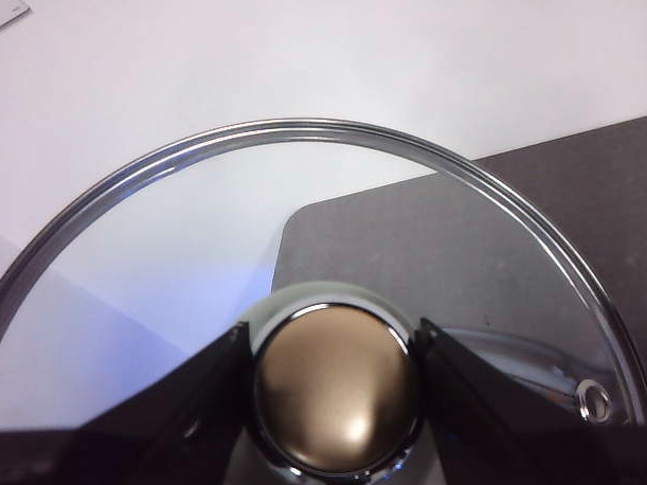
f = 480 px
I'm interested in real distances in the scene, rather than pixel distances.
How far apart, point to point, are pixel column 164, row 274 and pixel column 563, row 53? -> Around 75.0 centimeters
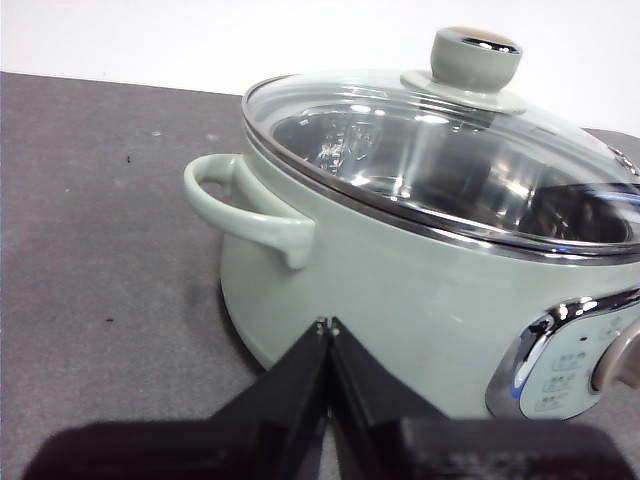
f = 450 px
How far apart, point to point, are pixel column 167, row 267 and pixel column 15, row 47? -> Around 50.6 centimeters
